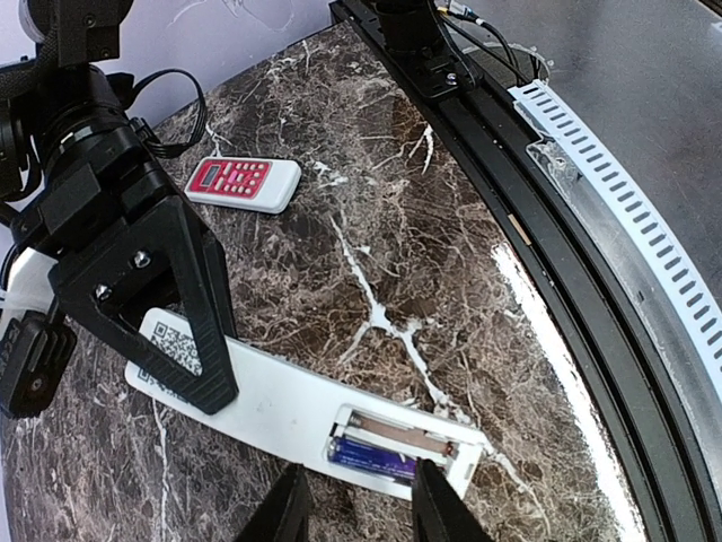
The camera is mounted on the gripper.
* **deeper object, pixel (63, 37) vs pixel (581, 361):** pixel (581, 361)
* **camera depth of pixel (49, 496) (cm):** 30.6
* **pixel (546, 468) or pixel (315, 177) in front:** pixel (546, 468)
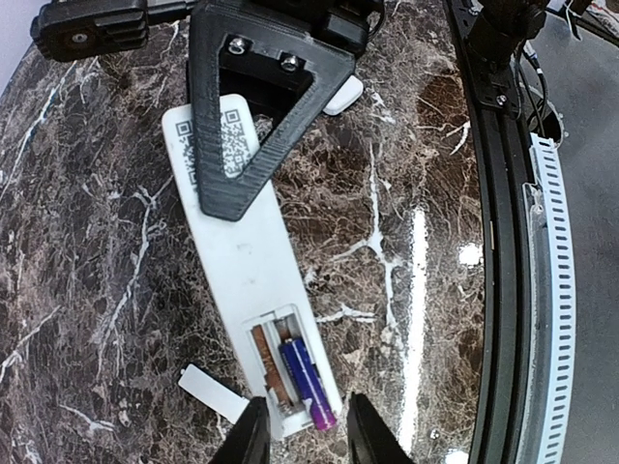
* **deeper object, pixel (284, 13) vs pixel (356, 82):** pixel (356, 82)
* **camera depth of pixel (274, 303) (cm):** 12.8
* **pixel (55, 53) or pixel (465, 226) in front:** pixel (55, 53)
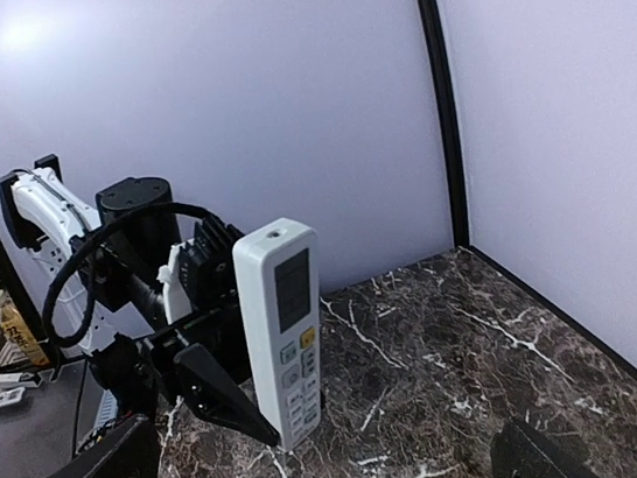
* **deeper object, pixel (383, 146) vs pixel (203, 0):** pixel (383, 146)
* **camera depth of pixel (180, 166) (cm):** 72.2
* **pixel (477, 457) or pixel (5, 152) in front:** pixel (477, 457)
